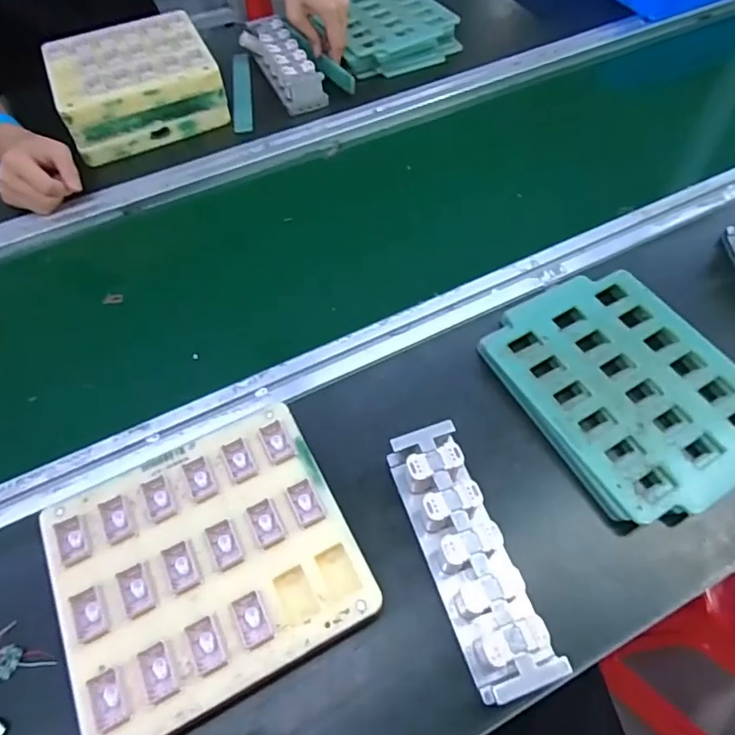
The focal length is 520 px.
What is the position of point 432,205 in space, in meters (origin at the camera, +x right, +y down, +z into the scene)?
(0.095, -0.237, 0.766)

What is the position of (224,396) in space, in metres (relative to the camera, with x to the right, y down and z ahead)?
(-0.135, 0.027, 0.494)

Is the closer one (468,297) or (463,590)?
(463,590)

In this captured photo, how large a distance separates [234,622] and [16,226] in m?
0.575

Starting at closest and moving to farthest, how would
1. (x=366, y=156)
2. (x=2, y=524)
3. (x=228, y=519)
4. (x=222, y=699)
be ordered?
(x=222, y=699)
(x=228, y=519)
(x=2, y=524)
(x=366, y=156)

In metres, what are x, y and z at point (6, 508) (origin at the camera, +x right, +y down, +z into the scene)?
(-0.308, 0.120, 0.446)

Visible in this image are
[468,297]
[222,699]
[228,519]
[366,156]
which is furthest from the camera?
[366,156]

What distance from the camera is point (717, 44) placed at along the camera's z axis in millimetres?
930

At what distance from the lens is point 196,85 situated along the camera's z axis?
665mm

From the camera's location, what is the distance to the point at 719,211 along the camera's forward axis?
0.583 meters

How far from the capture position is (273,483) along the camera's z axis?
39.9 centimetres

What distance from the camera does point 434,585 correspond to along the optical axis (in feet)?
1.307

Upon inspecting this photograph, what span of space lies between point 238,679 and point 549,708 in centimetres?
28.2

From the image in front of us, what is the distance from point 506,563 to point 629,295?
29.4cm

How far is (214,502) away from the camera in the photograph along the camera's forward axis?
1.285 feet

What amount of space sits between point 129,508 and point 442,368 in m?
0.294

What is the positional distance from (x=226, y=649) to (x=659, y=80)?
108.0 cm

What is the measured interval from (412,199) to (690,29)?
0.597 m

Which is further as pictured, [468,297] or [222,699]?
[468,297]

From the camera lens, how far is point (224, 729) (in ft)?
1.173

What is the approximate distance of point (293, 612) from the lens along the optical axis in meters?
0.353

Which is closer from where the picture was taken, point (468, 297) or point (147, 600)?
point (147, 600)

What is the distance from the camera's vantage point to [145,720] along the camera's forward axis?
321 mm
